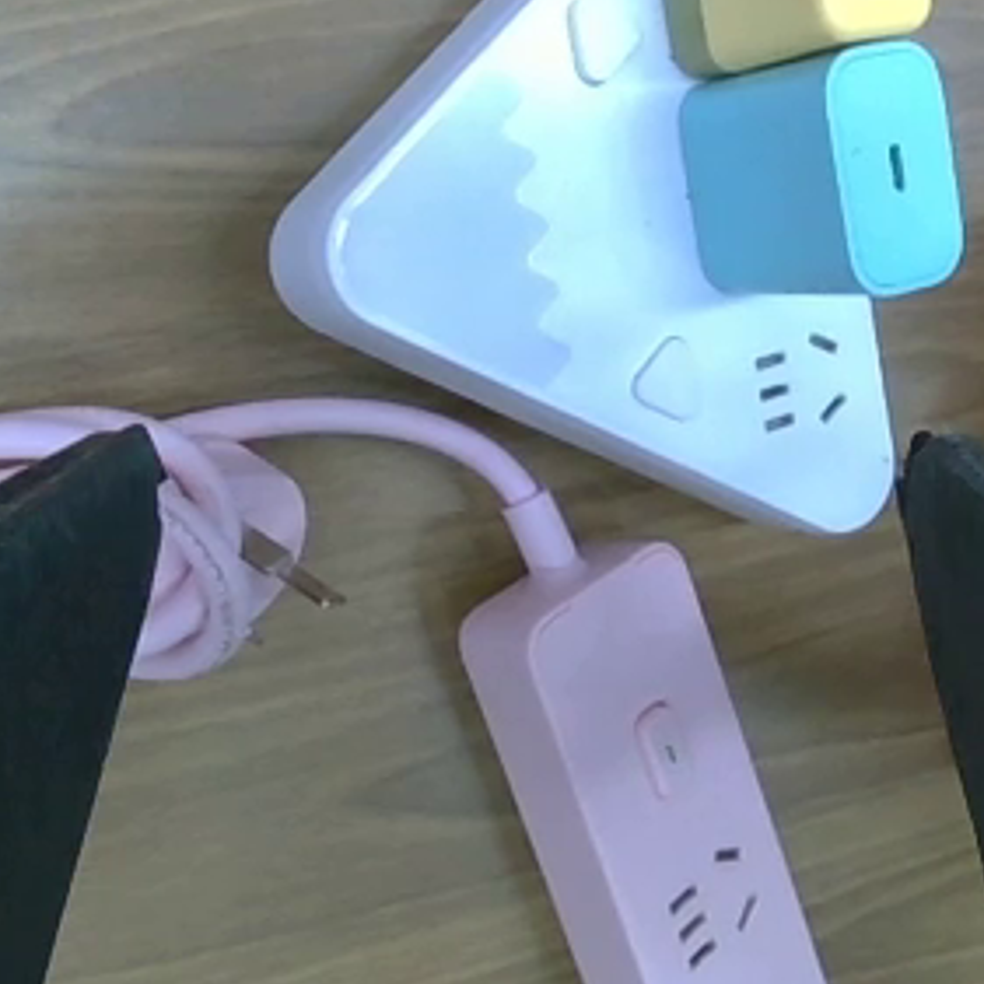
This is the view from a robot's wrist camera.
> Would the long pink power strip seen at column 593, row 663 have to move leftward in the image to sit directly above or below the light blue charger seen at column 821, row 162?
No.
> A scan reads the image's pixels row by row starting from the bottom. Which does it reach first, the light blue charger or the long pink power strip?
The long pink power strip.
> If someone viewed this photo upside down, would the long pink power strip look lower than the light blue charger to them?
No.
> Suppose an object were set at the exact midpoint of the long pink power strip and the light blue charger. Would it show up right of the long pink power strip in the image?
Yes.
